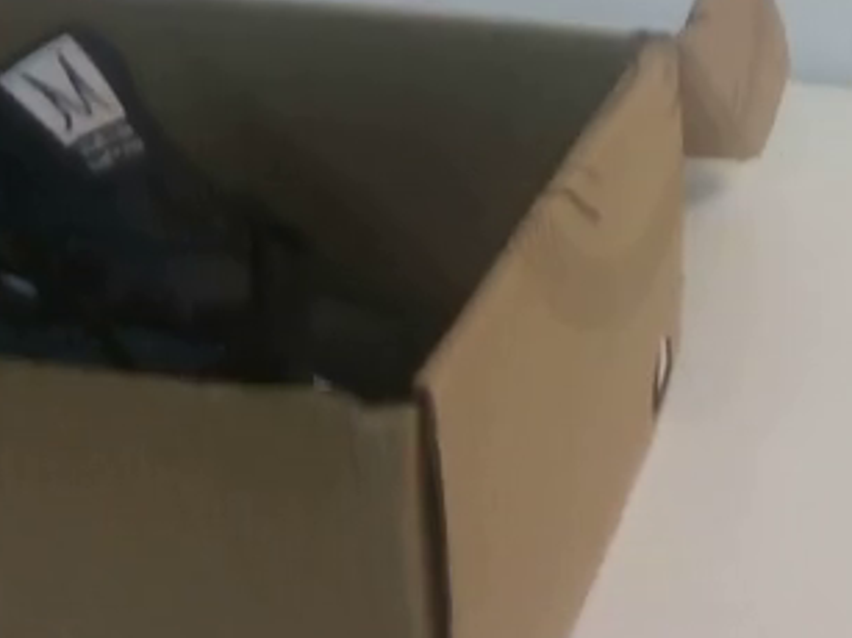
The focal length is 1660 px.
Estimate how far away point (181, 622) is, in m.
0.32
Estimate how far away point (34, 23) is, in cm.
50.0
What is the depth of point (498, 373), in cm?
32.5
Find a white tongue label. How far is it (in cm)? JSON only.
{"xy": [54, 84], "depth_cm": 44.7}
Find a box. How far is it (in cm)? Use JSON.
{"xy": [253, 625], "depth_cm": 31.2}
